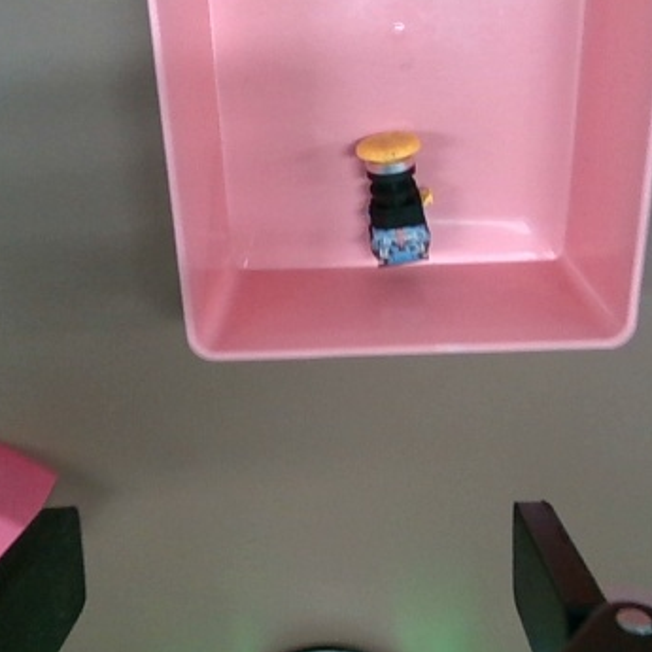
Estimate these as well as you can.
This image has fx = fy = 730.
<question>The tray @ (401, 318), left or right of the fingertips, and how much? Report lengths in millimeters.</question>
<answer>right 45 mm</answer>
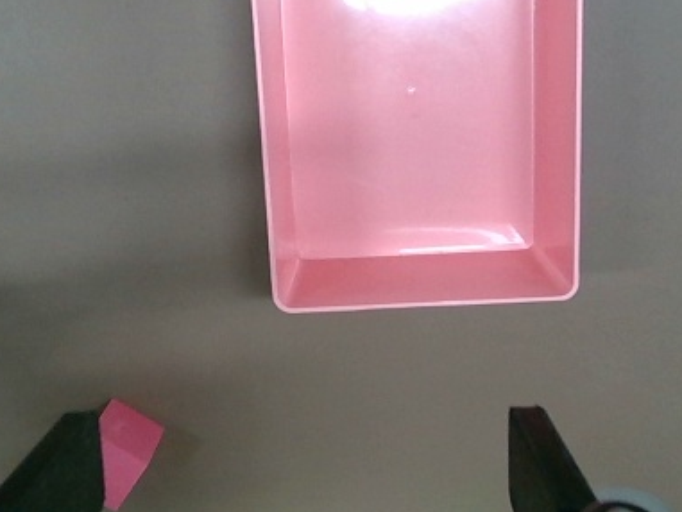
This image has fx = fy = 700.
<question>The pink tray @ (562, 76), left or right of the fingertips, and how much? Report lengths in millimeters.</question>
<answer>right 181 mm</answer>
